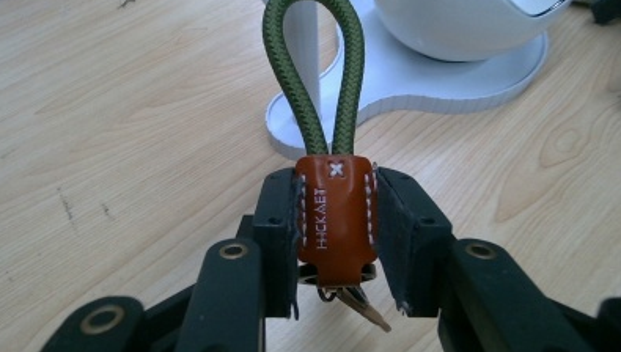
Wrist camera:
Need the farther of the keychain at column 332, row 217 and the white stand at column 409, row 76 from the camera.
the white stand
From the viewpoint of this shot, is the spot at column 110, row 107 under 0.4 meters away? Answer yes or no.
Yes
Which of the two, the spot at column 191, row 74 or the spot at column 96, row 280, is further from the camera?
The spot at column 191, row 74 lies farther out.
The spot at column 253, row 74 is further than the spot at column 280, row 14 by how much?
0.162 meters, approximately.
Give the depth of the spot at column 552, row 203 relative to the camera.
About 0.217 meters from the camera.
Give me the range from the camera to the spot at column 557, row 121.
Roughly 0.249 meters.
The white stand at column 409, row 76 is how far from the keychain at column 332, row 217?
Around 0.195 meters, point to point.
